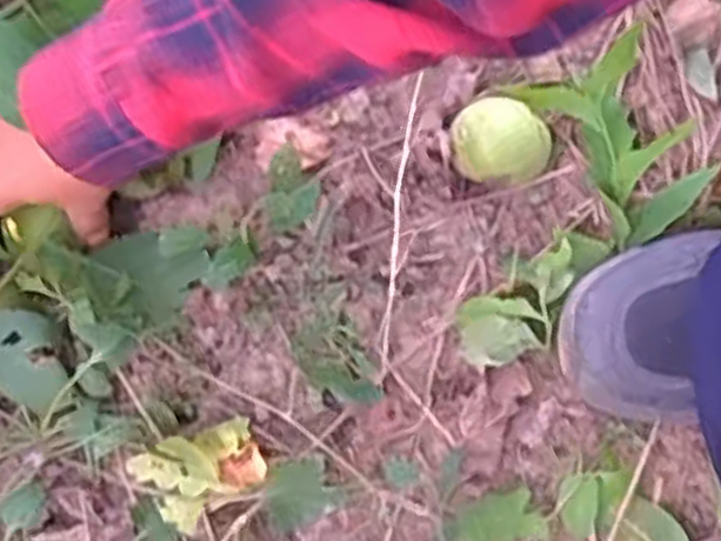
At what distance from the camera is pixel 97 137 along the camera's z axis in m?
0.400

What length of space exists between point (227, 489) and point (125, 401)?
0.074 metres

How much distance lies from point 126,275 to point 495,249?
19.7cm

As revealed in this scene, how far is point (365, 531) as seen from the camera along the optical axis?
0.471 m

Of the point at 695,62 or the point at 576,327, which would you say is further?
the point at 695,62

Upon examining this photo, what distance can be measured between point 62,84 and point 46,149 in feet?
0.094

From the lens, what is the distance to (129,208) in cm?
51.7

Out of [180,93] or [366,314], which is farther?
[366,314]

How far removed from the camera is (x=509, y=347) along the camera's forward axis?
497mm

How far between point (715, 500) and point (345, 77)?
29.0 cm

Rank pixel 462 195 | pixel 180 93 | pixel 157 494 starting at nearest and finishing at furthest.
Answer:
pixel 180 93, pixel 157 494, pixel 462 195

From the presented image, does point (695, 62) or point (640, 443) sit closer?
point (640, 443)

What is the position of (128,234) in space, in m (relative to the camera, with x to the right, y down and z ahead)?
(-0.125, -0.019, 0.511)

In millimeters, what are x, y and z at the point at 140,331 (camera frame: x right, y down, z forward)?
(-109, 30, 468)

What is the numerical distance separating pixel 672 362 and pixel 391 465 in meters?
0.149

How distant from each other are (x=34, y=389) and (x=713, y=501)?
35.3cm

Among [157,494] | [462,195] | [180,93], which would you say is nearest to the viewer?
[180,93]

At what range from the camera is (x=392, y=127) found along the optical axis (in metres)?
0.515

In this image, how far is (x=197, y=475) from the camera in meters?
0.457

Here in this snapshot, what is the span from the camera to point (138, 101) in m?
0.386

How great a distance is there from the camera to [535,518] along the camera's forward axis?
0.464 meters

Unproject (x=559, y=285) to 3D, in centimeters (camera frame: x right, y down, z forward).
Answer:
(10.7, 0.8, 49.9)

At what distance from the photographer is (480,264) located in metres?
0.505
